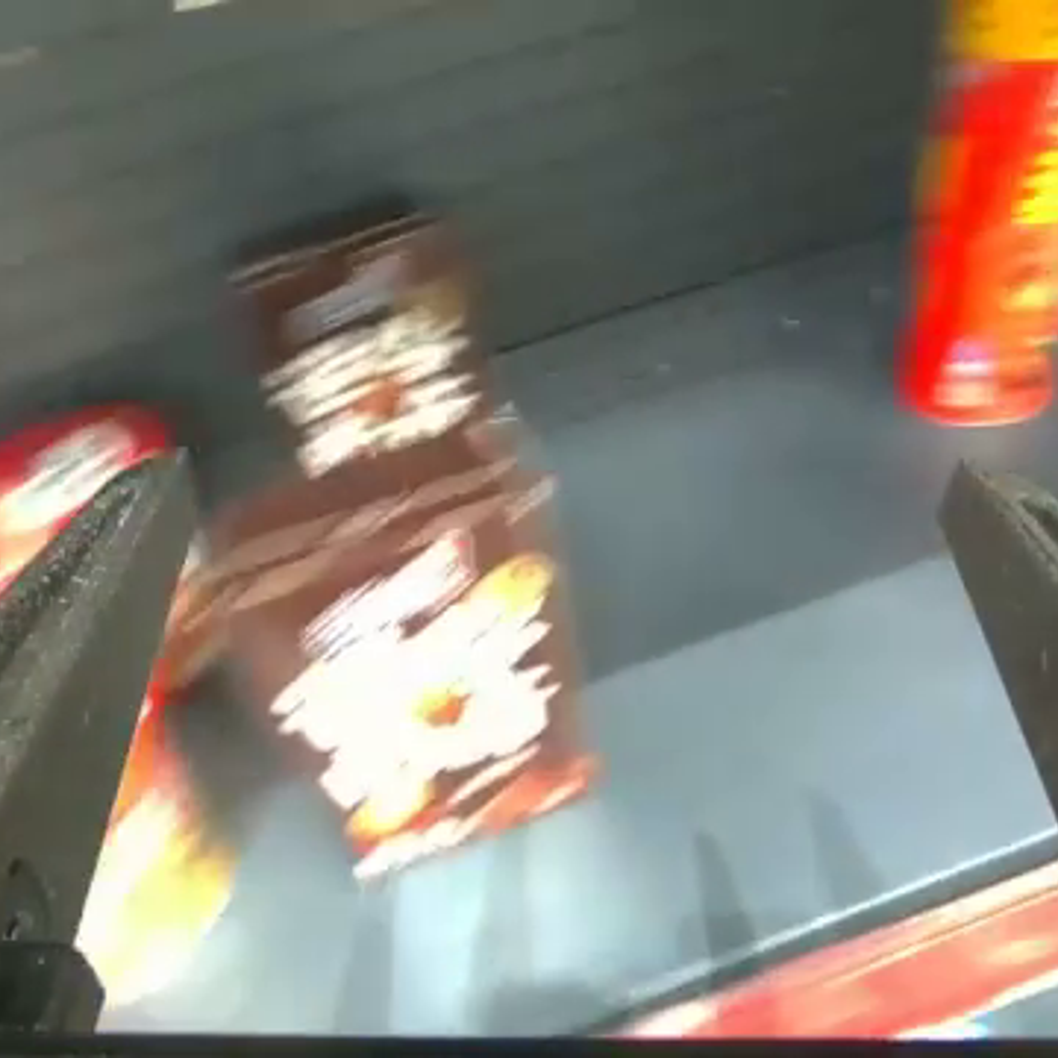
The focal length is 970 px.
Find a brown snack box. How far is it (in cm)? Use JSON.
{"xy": [392, 577], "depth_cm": 25.3}
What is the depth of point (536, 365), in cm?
49.6
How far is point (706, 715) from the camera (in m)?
0.378
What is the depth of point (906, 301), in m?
0.536
